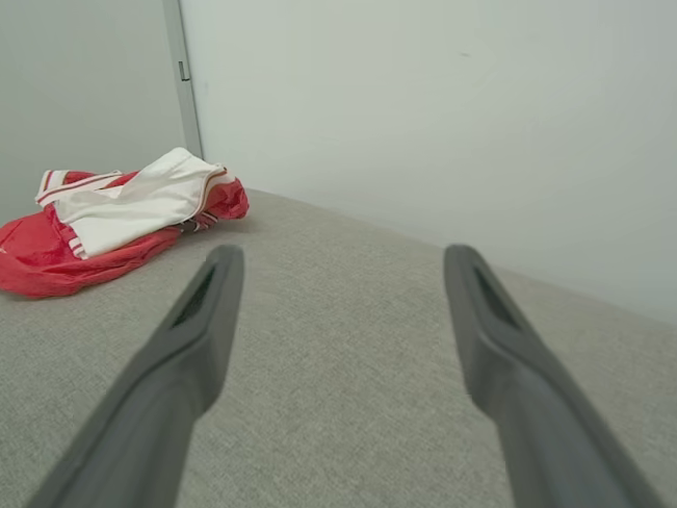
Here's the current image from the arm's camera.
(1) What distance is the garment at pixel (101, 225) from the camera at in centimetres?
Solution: Close to 44.2 centimeters.
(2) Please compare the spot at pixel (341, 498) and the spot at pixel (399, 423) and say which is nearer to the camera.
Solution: The spot at pixel (341, 498).
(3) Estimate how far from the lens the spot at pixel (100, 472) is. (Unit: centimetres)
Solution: 6.3 centimeters, roughly.
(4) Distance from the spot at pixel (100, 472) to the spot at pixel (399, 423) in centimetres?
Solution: About 23.5 centimeters.
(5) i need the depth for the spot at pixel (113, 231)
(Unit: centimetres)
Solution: Roughly 43.8 centimeters from the viewpoint.
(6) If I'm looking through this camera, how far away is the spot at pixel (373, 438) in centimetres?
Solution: 27.0 centimeters or so.
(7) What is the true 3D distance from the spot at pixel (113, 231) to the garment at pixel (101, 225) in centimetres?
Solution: Around 1.5 centimeters, point to point.
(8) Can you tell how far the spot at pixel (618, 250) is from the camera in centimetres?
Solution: That's 53.3 centimeters.
